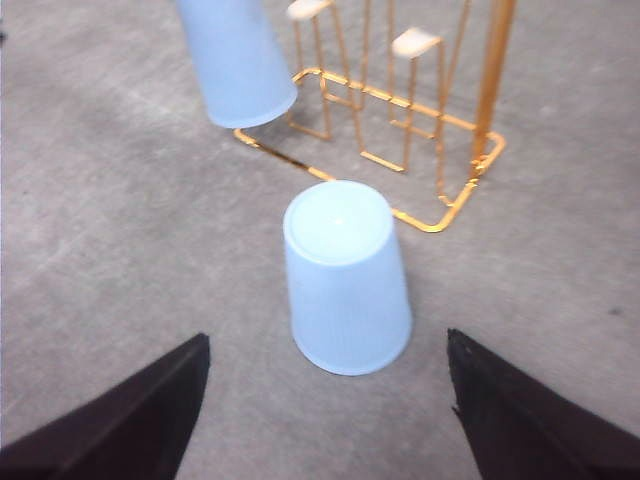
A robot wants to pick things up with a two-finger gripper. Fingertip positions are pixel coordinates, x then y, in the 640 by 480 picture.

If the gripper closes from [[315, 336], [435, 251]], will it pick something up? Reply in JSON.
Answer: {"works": false, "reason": "slips"}

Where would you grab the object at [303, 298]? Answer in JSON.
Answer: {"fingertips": [[269, 277], [419, 259]]}

